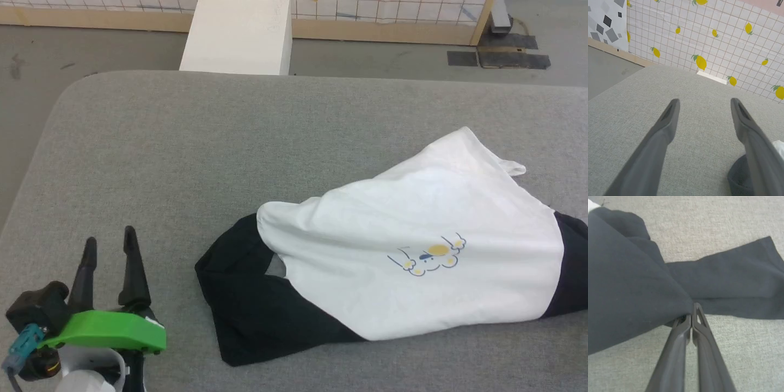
the white panel at x=597, y=24–the spot at pixel x=674, y=179 distance ... 126.1 cm
the spot at pixel x=600, y=65 camera depth ... 102.5 cm
camera-to-white panel at x=597, y=24 distance ... 103.9 cm
